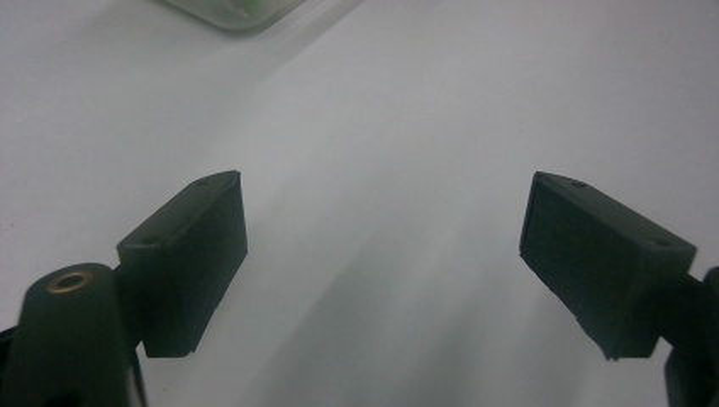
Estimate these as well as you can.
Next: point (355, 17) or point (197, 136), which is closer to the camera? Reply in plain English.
Point (197, 136) is closest.
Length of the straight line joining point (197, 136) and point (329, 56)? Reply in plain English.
Around 3.2 inches, point to point.
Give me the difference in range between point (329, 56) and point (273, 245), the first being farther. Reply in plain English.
Just about 2.3 inches.
